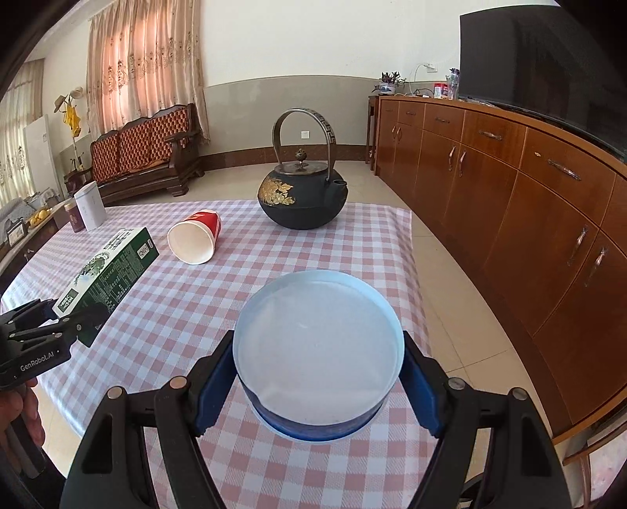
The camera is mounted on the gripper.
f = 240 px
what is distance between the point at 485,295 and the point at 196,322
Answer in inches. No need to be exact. about 41 inches
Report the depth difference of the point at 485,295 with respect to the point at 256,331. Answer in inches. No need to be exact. about 29 inches
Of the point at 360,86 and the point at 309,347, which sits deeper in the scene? the point at 360,86
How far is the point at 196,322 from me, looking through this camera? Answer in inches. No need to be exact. about 10 inches
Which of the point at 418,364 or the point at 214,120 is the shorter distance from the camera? the point at 418,364
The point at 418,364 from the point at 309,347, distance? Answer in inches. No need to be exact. about 2 inches
